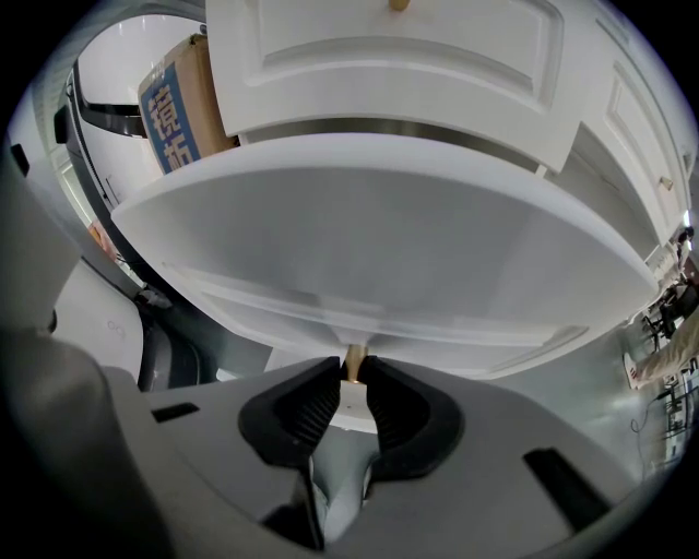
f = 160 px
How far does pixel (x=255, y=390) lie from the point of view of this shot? roughly 2.3 in
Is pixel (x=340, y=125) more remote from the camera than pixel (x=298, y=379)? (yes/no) yes
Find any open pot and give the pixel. can't see any open pot
